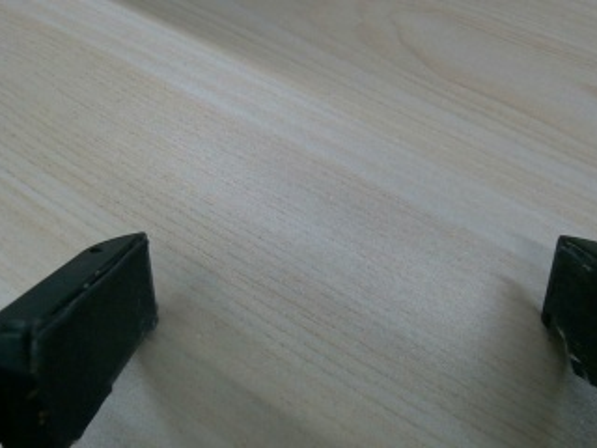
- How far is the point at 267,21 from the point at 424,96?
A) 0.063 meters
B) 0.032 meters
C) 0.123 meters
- A)
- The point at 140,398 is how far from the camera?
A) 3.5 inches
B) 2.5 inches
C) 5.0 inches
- A)
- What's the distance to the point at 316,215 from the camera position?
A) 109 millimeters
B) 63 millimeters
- A)
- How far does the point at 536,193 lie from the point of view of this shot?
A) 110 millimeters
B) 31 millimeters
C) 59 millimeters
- A)
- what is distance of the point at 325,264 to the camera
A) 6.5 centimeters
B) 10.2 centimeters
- B)
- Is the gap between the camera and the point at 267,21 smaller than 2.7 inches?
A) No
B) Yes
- A)
